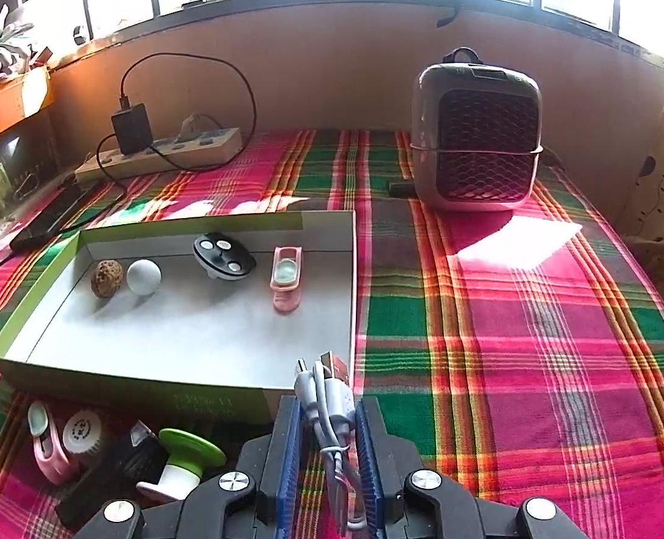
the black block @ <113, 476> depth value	12.5 cm.
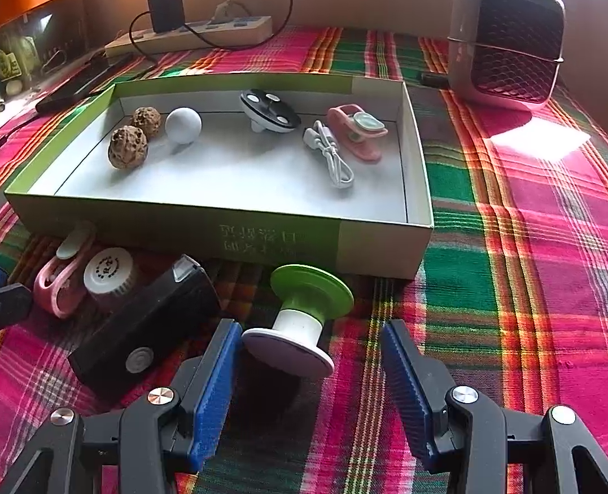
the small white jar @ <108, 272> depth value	13.9 cm.
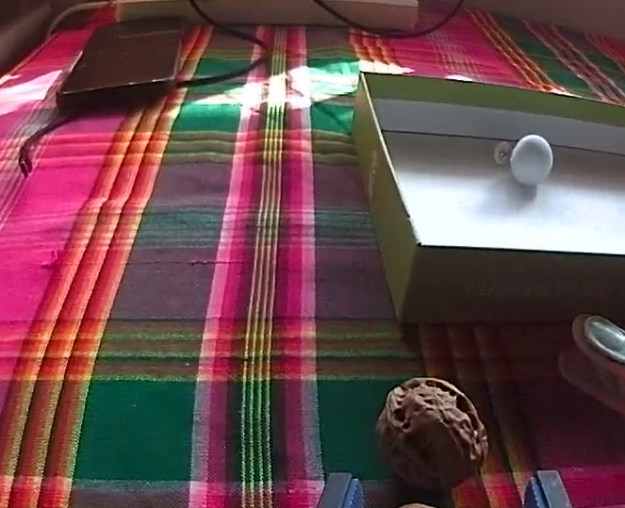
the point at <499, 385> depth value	18.6 cm.
